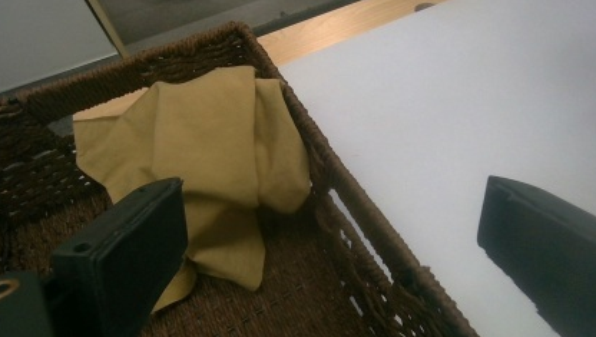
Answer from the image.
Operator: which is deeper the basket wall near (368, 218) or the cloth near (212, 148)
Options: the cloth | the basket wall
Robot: the cloth
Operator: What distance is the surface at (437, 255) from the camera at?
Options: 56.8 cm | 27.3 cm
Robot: 27.3 cm
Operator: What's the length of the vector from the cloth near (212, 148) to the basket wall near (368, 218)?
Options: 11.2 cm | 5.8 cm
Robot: 11.2 cm
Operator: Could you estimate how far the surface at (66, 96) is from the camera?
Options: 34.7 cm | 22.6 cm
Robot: 22.6 cm
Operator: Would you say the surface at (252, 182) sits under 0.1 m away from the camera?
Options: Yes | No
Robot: No
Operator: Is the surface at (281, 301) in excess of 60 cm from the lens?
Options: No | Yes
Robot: No
